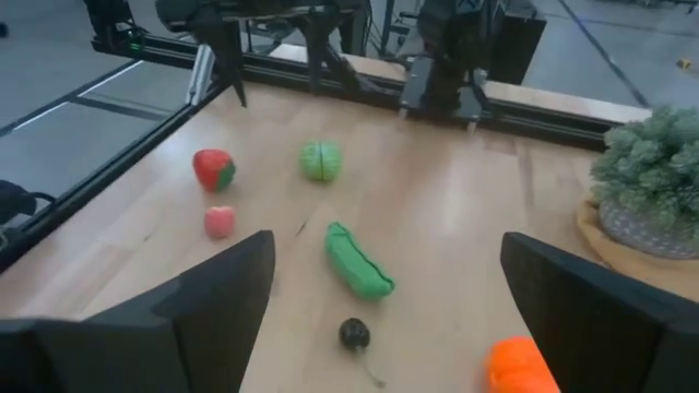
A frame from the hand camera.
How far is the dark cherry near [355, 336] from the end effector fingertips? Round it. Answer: 19 cm.
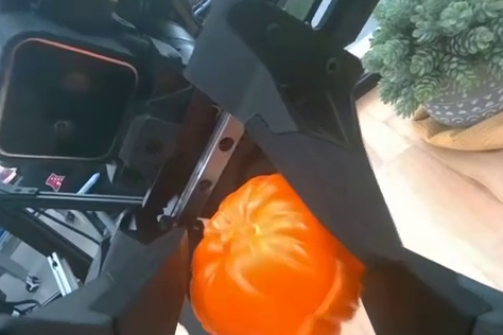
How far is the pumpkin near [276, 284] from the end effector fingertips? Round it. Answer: 2 cm.
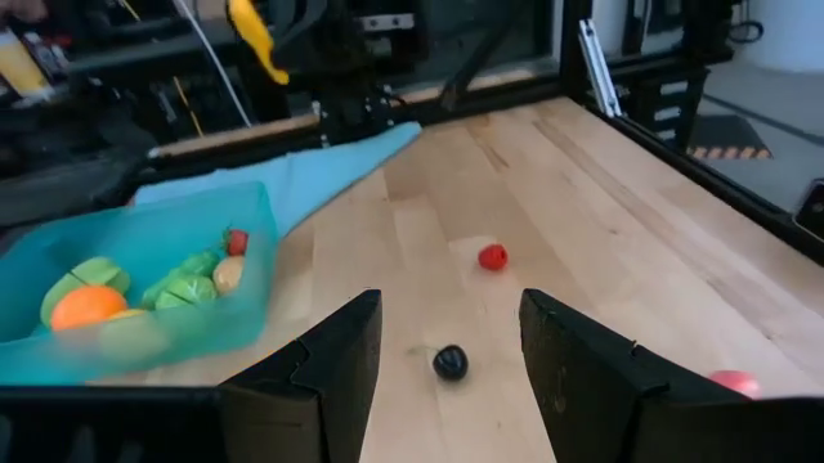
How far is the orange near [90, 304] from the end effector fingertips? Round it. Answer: 38 cm.
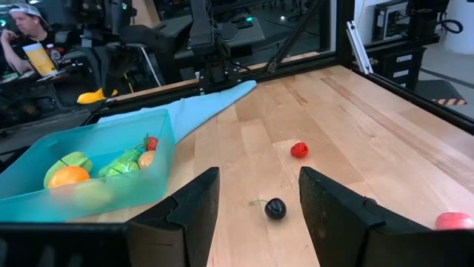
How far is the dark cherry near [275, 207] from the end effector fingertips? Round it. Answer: 18 cm.
